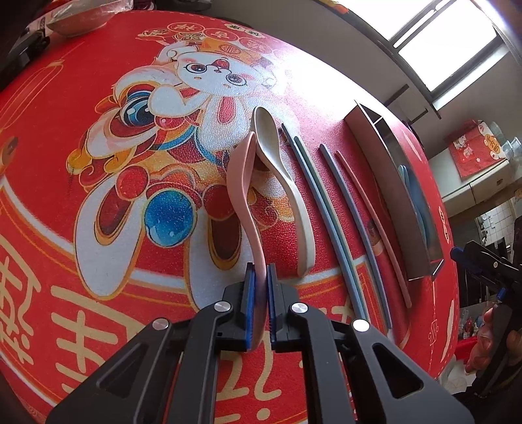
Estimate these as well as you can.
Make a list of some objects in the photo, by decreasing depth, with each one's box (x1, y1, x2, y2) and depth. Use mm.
- pink chopstick: [336, 150, 412, 309], 192 mm
- blue chopstick: [282, 124, 369, 322], 174 mm
- beige spoon: [251, 106, 315, 277], 161 mm

